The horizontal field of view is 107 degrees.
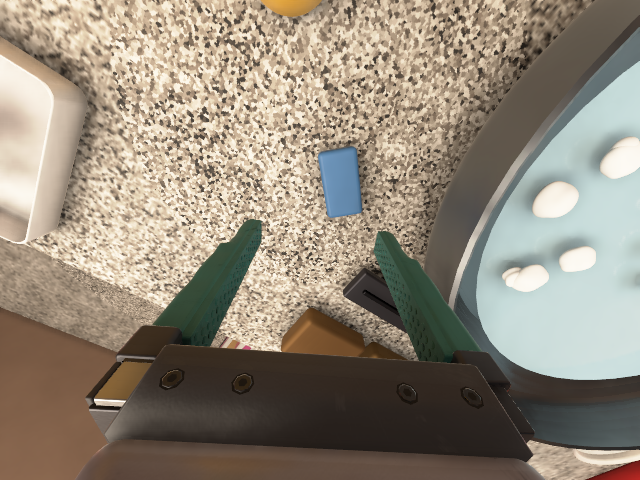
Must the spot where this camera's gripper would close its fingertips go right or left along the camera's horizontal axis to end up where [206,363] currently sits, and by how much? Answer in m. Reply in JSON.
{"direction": "left", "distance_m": 0.026}

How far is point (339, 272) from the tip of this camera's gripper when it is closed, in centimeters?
23.9

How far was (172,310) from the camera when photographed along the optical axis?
8.1 cm

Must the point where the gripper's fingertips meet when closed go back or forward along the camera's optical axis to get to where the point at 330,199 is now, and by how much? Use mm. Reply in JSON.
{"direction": "forward", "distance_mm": 152}

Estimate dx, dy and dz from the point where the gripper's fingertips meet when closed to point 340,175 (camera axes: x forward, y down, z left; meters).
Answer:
(0.138, -0.081, -0.027)

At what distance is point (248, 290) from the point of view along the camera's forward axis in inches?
16.29

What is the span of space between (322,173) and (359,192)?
0.183 feet

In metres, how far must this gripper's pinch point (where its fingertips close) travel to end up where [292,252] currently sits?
0.218

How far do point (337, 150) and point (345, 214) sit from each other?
85mm

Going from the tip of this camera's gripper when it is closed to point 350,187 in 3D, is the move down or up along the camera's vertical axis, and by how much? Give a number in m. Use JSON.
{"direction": "up", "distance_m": 0.067}

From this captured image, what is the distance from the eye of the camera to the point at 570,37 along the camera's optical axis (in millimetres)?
179

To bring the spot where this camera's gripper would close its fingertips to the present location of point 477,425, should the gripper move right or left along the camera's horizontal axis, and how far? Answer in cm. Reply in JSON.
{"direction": "right", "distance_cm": 3.3}

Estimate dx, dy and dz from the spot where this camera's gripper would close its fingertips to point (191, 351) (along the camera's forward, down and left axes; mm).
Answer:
(-111, 30, 31)

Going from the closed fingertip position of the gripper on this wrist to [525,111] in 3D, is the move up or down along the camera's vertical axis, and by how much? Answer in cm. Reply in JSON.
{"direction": "up", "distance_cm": 9.7}

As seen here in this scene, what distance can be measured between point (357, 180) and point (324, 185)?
1.72 inches

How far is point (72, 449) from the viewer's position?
111.1 centimetres

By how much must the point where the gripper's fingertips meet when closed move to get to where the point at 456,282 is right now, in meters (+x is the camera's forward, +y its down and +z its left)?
(0.055, 0.043, -0.130)

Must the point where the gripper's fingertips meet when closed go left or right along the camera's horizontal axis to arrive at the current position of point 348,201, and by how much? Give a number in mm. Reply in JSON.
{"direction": "right", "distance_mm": 39}

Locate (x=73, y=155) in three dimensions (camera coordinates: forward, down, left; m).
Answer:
(0.308, -0.110, 0.322)

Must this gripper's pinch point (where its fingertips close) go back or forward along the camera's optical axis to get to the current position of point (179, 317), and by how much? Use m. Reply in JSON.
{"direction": "back", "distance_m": 0.090}
